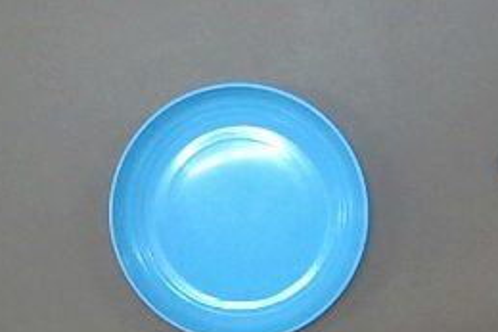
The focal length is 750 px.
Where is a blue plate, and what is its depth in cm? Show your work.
Location: (240, 213)
Opposite edges: (110, 213), (368, 213)
Apparent size = 368 - 110 = 258 px
Real size ~ 19.9 cm
Distance = focal length * real size / apparent size = 750 * 19.9 / 258 = 57.8 cm
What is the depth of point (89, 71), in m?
0.58
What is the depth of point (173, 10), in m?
0.58
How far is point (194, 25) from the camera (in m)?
0.58
